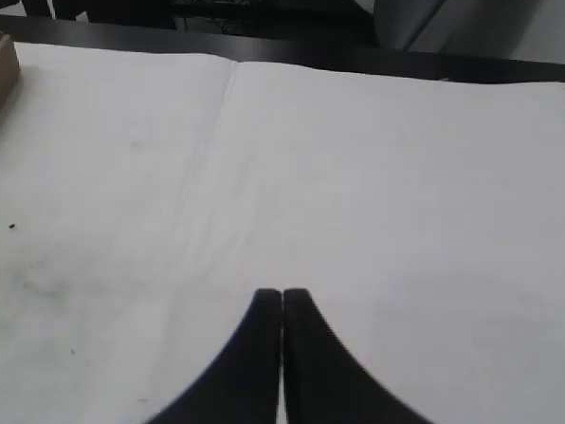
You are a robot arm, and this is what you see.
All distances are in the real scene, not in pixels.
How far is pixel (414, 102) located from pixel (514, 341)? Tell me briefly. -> Roughly 258 millimeters in a straight line.
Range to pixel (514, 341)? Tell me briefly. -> Maybe 290 millimeters.
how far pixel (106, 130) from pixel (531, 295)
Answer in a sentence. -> I'd say 358 millimeters.
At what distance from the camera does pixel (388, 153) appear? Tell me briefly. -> Roughly 410 millimeters from the viewpoint.
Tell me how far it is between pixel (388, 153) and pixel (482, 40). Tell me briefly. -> Approximately 521 millimeters.
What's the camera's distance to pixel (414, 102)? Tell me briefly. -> Approximately 466 millimeters.
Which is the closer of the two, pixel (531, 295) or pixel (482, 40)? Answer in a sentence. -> Pretty sure it's pixel (531, 295).
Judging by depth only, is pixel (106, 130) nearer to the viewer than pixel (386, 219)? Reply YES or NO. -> NO.
